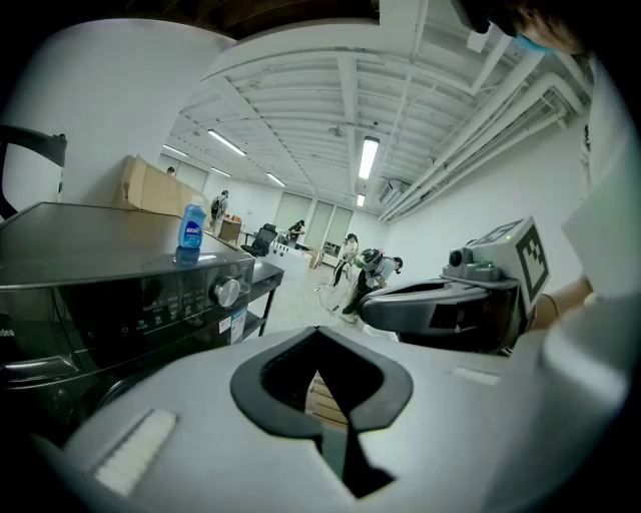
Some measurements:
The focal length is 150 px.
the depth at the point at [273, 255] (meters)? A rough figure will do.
About 3.49 m.
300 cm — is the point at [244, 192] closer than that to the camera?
No.
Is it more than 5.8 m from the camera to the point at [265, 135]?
No.
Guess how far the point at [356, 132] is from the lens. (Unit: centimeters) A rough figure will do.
About 180 cm.
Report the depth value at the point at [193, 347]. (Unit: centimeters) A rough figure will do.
About 20 cm.
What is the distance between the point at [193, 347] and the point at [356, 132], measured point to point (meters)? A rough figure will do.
About 2.63 m.
